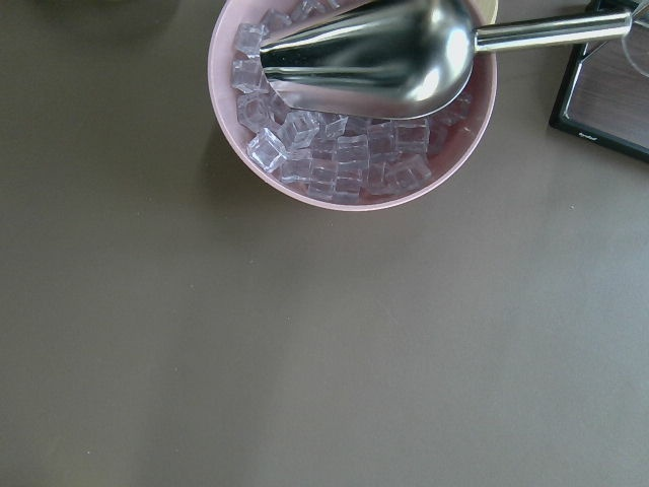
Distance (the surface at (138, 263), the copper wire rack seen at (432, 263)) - not in this picture
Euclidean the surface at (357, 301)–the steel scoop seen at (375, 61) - 191 mm
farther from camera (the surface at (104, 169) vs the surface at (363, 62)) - the surface at (104, 169)
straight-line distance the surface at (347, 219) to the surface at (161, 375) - 202 mm
